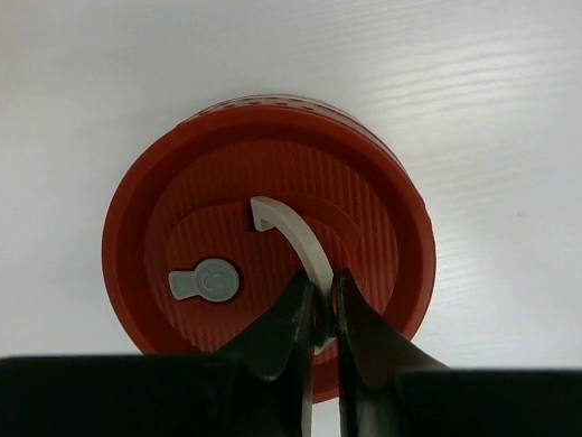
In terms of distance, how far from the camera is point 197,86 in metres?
0.194

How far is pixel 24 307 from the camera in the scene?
0.776 feet

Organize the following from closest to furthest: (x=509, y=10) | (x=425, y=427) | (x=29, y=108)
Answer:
(x=425, y=427) → (x=509, y=10) → (x=29, y=108)

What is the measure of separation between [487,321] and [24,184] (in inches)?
9.43

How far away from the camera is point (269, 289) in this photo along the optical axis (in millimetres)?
151

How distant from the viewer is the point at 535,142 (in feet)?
0.626

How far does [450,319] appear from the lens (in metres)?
0.222

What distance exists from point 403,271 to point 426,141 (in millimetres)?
75

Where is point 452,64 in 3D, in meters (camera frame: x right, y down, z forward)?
(0.069, -0.066, 0.183)

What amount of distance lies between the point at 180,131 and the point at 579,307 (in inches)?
8.37

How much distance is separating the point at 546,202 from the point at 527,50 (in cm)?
7.0

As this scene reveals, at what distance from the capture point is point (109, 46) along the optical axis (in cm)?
19.2

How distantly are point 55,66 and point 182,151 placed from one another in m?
0.100

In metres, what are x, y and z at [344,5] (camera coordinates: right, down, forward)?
(0.022, -0.088, 0.179)

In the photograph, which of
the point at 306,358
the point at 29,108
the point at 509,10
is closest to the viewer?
the point at 306,358

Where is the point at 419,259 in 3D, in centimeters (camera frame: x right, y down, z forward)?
(4.2, 1.4, 14.2)

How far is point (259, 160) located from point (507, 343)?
0.568 feet

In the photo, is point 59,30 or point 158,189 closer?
point 158,189

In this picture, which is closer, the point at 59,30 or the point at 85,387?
the point at 85,387

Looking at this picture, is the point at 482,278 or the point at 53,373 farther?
the point at 482,278

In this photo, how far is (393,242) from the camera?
145 millimetres

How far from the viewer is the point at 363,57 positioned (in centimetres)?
18.5

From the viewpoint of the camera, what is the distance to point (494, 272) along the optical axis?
0.212m
